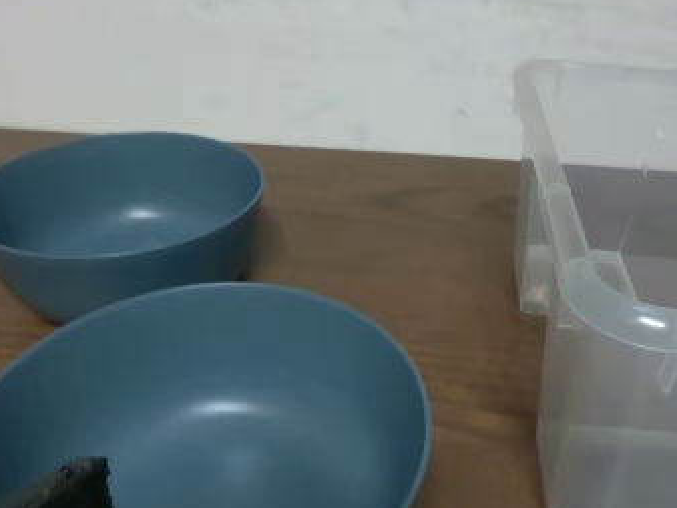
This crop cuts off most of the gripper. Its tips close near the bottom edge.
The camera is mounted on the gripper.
| jaw tips to the blue bowl at pixel (111, 217) forward along the gripper's axis | 35 cm |
| end effector lateral offset to the blue bowl at pixel (111, 217) | left 21 cm |
